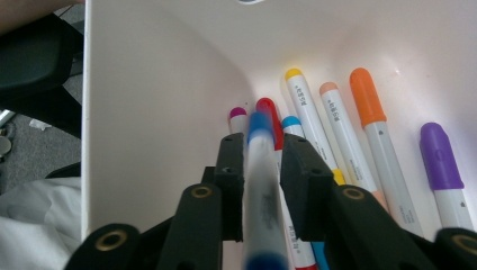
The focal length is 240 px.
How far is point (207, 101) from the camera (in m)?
0.163
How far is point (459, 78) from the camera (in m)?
0.155
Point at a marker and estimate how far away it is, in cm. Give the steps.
Pixel: (372, 119)
Opposite edges: (374, 156), (394, 150)
Span in pixels = sqrt((394 - 374)^2 + (156 - 150)^2) = 21 px
Physical span: about 1.4 cm
Distance = focal length * physical span / span in pixels = 240 * 1.4 / 21 = 16.0 cm
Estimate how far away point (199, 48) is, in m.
0.153
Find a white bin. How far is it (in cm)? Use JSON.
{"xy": [188, 57], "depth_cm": 14.3}
